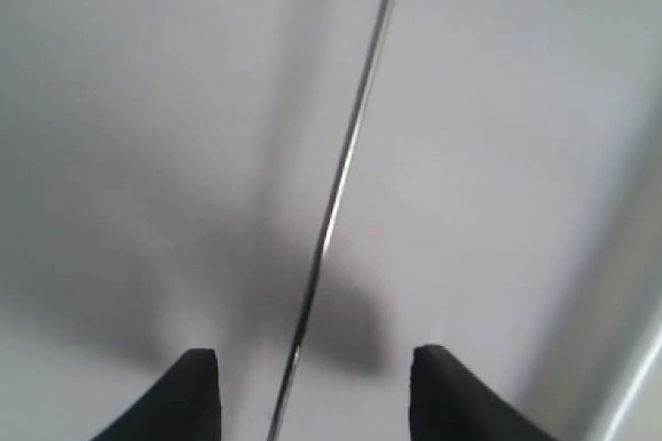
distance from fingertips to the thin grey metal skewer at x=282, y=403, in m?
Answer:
0.014
